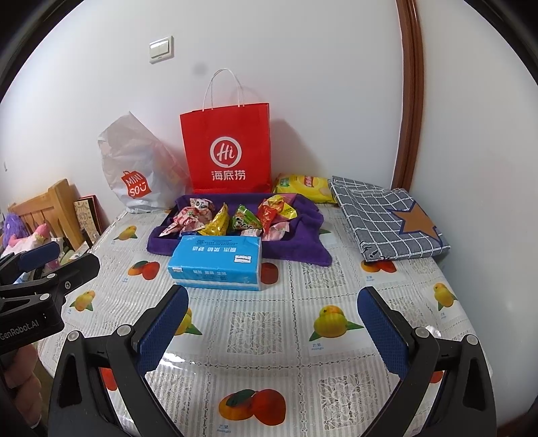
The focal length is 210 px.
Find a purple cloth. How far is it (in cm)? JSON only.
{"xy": [299, 244], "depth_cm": 38.8}
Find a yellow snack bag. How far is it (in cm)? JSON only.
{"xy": [314, 188], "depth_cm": 57.6}
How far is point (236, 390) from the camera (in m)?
0.202
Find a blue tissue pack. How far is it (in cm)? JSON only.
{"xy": [225, 263], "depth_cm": 31.5}
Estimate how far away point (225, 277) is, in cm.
31.5
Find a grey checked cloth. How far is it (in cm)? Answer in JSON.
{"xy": [372, 208], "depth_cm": 52.4}
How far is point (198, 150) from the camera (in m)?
0.489
